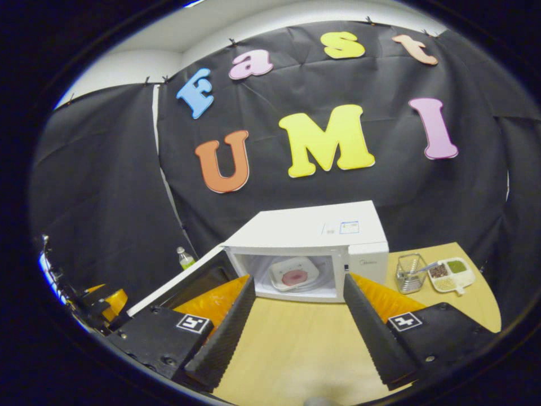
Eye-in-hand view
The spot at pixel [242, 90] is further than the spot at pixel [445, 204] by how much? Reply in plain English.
Approximately 20.3 centimeters.
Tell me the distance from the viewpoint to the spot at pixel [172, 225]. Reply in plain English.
I'd estimate 83.1 centimeters.
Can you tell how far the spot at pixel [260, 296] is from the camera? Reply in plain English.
I'd say 53.4 centimeters.
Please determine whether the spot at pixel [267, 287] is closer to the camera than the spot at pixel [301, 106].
yes
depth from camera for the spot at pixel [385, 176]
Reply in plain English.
The camera is 60.1 centimeters from the spot at pixel [385, 176].
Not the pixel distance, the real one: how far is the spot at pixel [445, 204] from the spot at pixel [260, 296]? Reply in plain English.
I get 84.9 centimeters.
